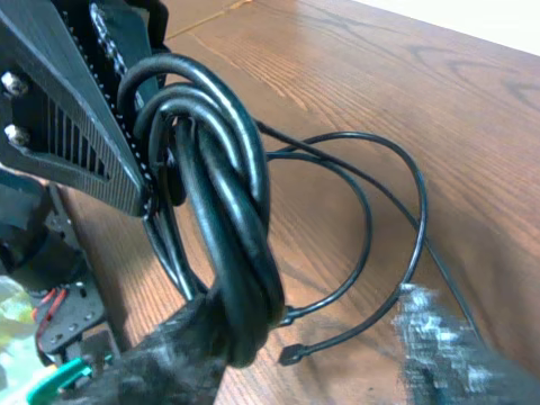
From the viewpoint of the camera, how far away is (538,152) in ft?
1.42

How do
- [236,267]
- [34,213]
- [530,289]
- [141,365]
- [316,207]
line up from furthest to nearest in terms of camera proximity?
[316,207] > [34,213] > [530,289] > [236,267] > [141,365]

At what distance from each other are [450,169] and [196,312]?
0.45 m

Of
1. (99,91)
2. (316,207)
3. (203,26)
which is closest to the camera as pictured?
(99,91)

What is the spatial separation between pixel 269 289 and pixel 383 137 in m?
0.47

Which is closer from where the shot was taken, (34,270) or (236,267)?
(236,267)

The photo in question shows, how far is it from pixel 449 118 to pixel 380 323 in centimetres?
32.7

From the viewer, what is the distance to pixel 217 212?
0.09 meters

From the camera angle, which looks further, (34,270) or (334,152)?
(334,152)

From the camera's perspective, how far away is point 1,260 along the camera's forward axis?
0.37 meters

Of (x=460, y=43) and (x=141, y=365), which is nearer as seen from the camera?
(x=141, y=365)

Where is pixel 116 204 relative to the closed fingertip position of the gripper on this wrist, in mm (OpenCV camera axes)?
(-58, -34, 30)

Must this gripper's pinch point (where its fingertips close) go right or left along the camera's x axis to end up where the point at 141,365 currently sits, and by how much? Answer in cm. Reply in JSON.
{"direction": "left", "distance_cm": 2.9}

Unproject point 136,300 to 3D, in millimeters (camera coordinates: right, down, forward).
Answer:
(-154, 114, 437)

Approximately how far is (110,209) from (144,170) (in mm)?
475

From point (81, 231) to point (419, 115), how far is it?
0.52 meters

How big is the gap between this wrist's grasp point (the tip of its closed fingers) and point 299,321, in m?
0.29

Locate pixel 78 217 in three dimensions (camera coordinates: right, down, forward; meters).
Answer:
(-0.280, 0.022, 0.558)

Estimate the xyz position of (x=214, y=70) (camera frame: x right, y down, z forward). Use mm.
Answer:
(-113, -273, 761)

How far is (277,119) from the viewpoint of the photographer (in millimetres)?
600

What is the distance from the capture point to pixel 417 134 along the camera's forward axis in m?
0.50

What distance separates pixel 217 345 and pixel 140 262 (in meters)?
0.42

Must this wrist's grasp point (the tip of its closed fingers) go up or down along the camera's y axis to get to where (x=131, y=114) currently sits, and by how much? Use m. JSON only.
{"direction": "up", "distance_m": 0.063}

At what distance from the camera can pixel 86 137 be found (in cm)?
12.0

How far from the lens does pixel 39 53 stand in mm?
115

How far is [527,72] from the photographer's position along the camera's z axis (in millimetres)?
535

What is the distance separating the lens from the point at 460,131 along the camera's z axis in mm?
489
